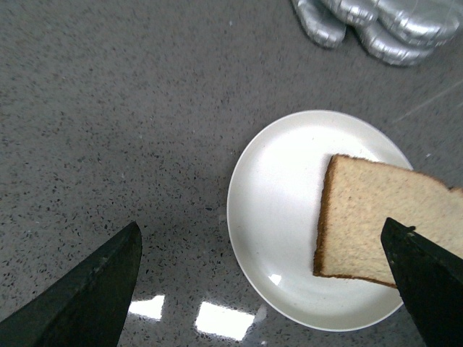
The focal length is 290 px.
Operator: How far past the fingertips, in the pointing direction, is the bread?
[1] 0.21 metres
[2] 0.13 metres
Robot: 2
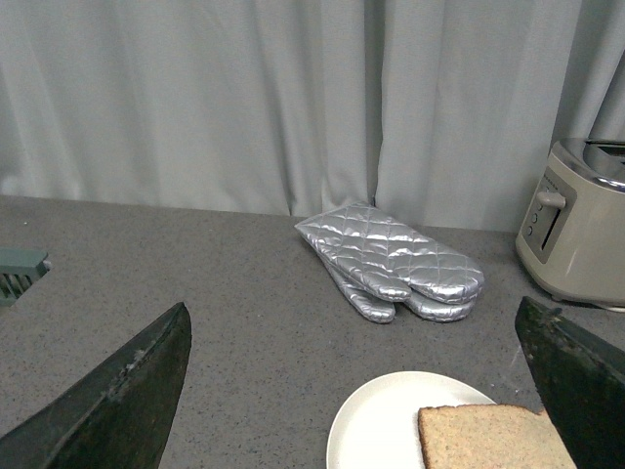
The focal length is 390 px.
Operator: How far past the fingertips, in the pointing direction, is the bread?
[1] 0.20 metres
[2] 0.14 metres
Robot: 2
